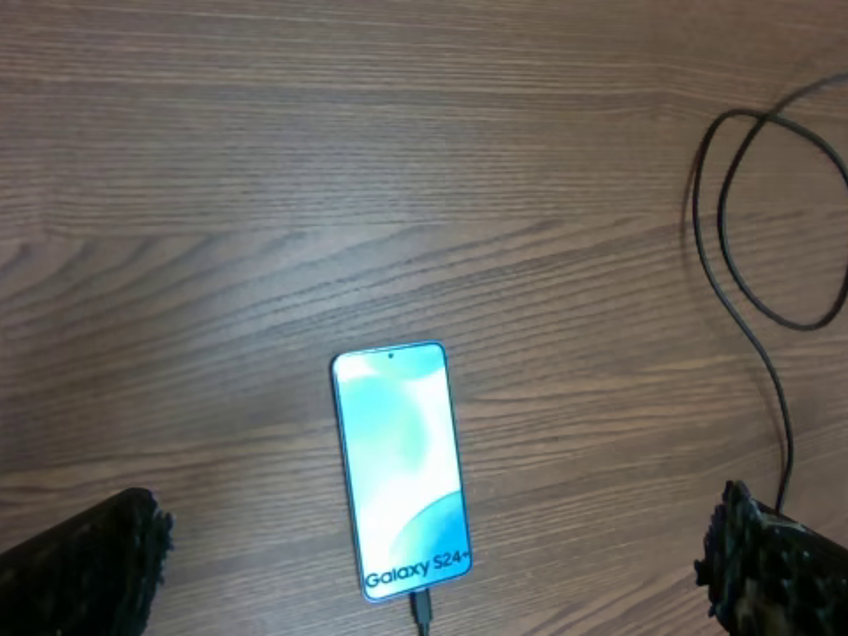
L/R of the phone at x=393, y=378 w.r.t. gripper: left
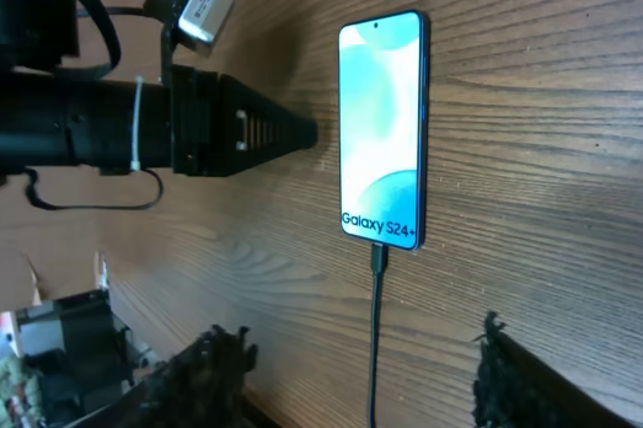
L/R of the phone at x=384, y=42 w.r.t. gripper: right
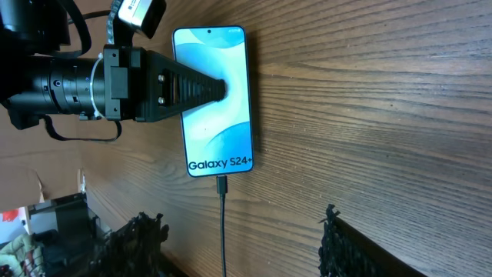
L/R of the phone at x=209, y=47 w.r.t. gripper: left
